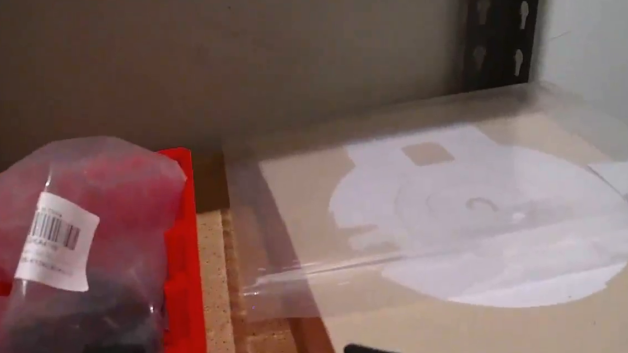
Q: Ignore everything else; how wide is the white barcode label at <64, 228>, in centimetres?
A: 2.2 centimetres.
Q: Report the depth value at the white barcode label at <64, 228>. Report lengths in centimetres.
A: 18.5 centimetres.
